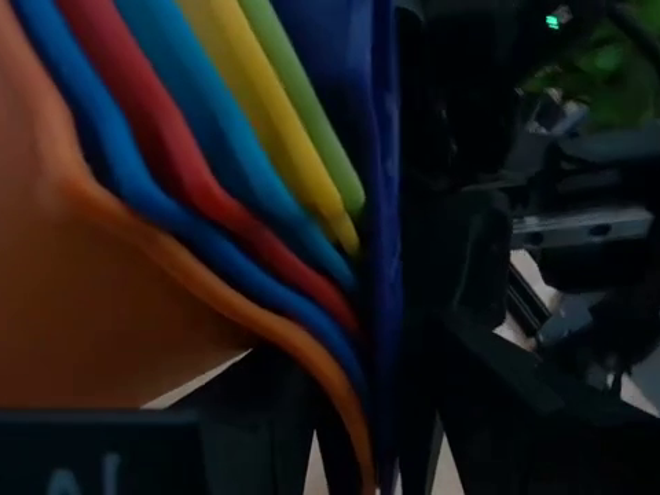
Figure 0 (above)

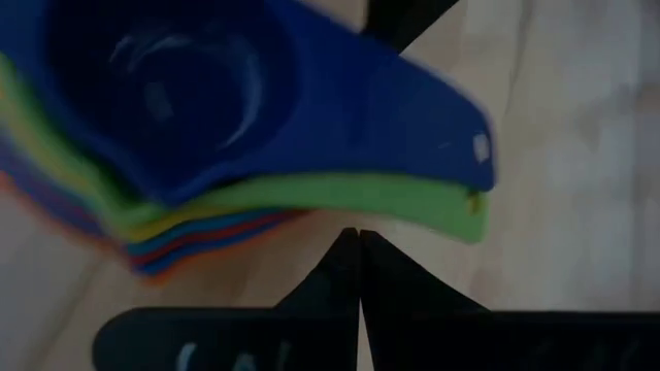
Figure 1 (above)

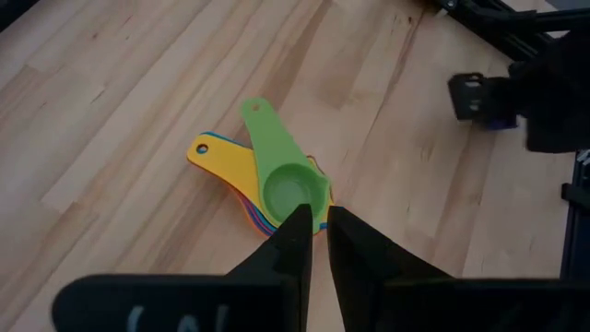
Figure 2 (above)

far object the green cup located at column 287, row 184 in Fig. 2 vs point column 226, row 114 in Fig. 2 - Point column 226, row 114 in Fig. 2
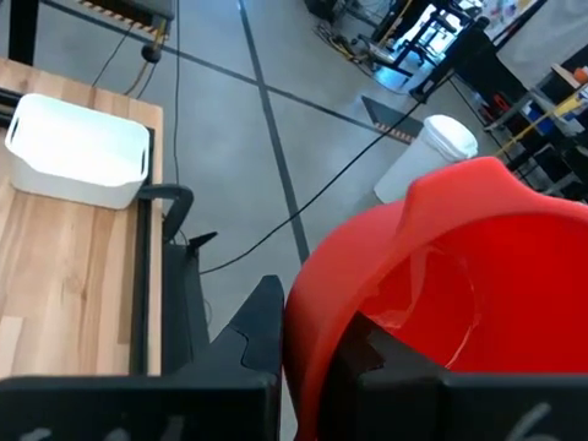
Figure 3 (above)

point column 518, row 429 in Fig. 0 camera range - 6.3 centimeters
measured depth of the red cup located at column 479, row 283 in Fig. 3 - 12.9 centimeters
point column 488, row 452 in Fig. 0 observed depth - 7.3 centimeters
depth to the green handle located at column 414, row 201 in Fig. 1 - 8.9 centimeters
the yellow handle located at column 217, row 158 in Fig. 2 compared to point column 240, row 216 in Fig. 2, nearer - The yellow handle located at column 217, row 158 in Fig. 2
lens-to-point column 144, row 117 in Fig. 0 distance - 6.7 centimeters
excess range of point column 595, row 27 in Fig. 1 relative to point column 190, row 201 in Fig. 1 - 21.7 centimeters
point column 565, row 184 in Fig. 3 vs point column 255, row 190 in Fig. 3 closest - Point column 255, row 190 in Fig. 3
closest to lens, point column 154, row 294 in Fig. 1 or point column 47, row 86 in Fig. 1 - Point column 47, row 86 in Fig. 1
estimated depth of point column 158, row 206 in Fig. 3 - 66.4 centimeters
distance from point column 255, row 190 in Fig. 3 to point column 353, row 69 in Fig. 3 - 268.4 centimeters
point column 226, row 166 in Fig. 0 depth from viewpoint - 7.2 centimeters
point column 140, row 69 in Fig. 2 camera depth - 32.4 centimeters
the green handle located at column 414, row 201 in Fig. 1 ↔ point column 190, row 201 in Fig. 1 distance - 5.5 centimeters
